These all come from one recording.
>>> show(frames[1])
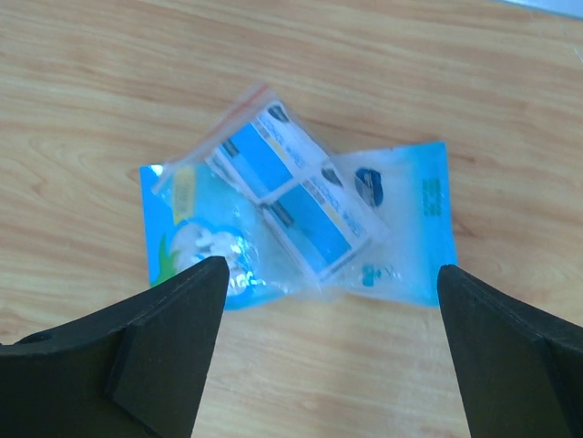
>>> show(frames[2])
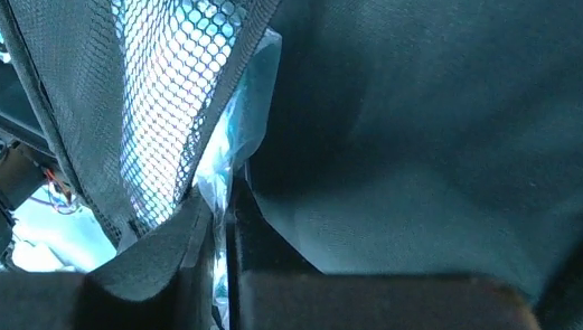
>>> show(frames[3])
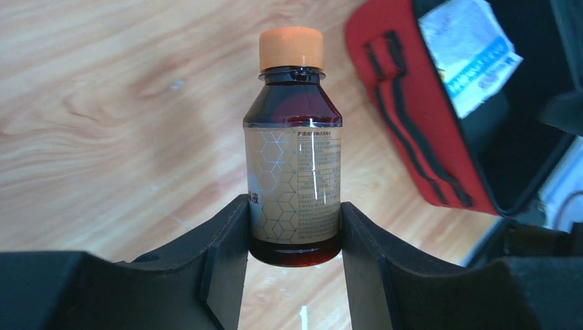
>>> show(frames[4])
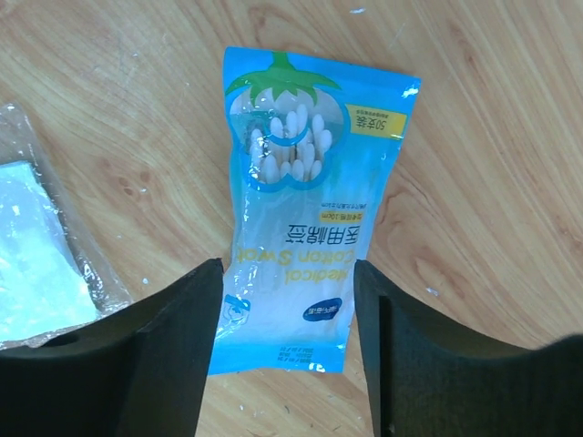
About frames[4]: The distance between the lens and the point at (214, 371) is twenty-two centimetres.
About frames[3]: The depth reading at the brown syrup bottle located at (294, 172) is twelve centimetres.
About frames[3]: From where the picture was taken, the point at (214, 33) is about twenty-four centimetres away.
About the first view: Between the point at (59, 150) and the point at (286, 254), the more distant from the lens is the point at (59, 150).
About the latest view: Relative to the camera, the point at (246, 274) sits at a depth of twenty centimetres.
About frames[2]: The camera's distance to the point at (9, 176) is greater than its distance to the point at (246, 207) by forty-two centimetres.
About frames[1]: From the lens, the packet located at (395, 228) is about twenty-one centimetres away.
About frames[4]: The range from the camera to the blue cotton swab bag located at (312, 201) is nineteen centimetres.
